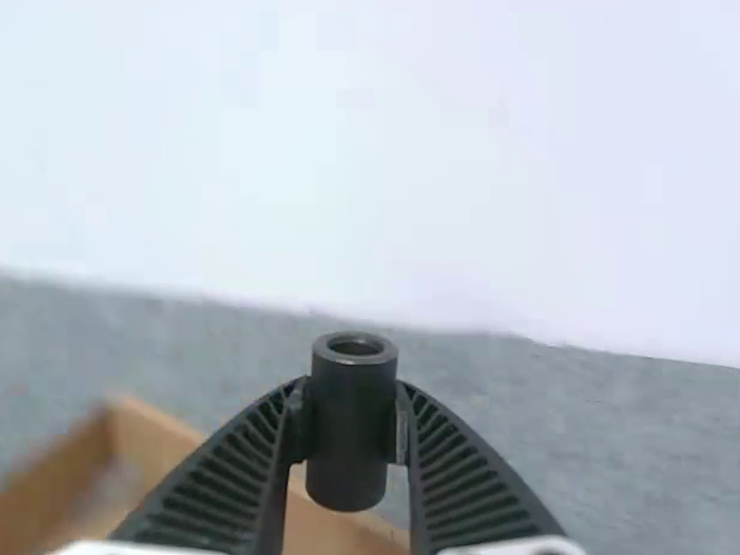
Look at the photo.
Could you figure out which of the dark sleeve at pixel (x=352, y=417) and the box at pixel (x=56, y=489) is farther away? The box
